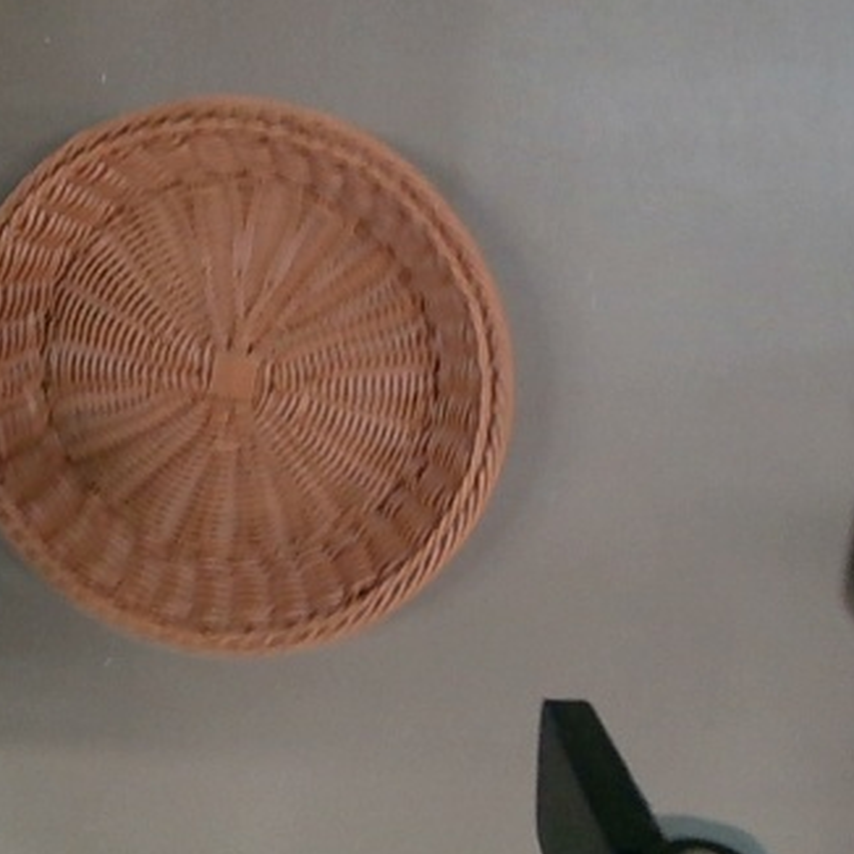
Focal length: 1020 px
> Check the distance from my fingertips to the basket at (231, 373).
399 millimetres
